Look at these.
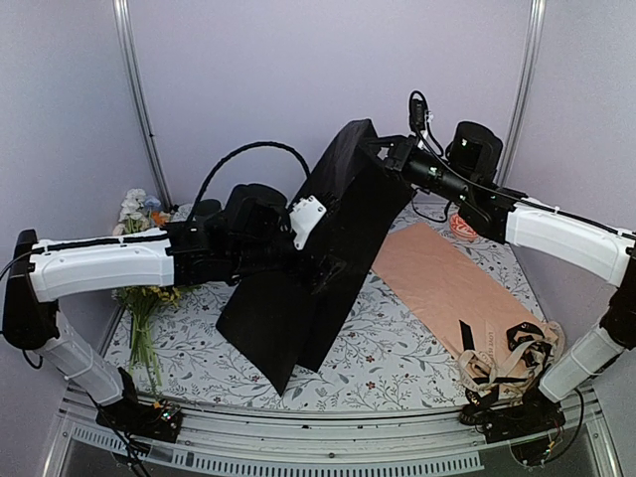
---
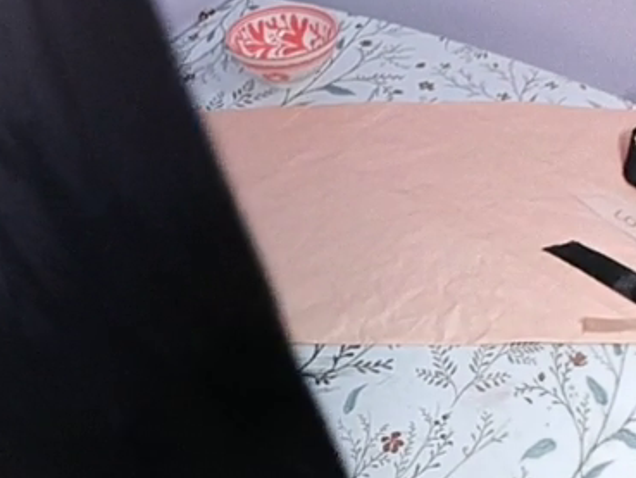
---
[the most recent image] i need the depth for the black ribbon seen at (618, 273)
That's 16.3 inches.
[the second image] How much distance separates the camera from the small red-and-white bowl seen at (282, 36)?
Depth: 23.8 inches.
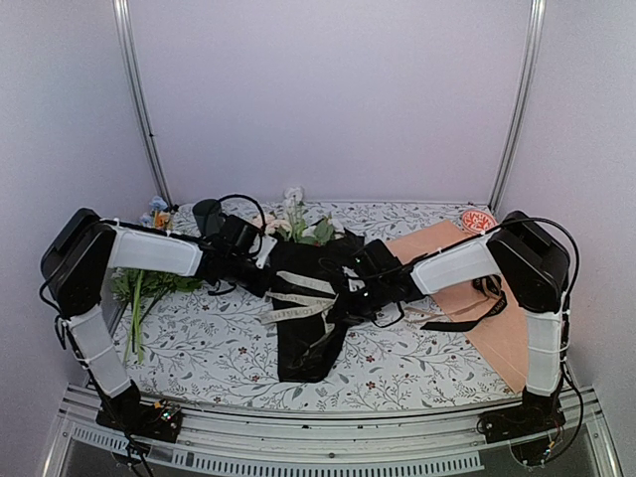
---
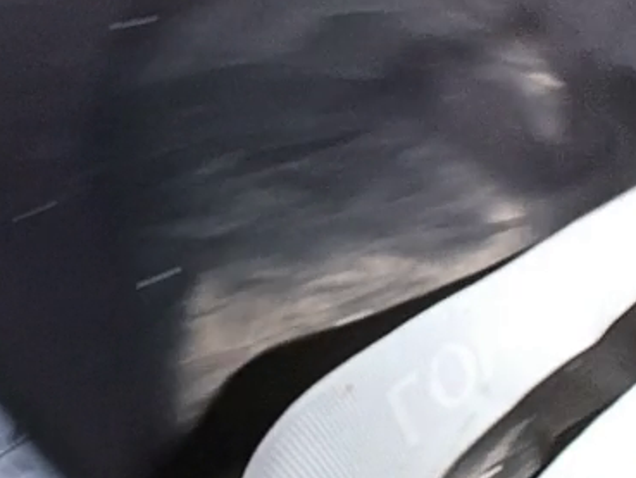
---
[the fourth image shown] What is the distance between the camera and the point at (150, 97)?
Roughly 6.0 inches from the viewpoint.
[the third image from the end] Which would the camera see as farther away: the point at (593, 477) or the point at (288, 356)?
The farther one is the point at (288, 356).
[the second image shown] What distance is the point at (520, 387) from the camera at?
That's 14.3 inches.
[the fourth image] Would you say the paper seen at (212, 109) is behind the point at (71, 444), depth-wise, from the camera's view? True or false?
true
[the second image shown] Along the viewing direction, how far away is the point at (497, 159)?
It's 19.7 inches away.
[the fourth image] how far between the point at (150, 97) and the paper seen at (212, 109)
The distance is about 0.7 inches.
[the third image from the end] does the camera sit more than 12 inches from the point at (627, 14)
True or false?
true
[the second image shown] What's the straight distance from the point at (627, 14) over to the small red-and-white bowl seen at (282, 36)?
It comes to 14.5 inches.
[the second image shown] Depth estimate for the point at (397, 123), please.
Approximately 21.3 inches.
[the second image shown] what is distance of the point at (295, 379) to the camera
Its depth is about 14.9 inches.
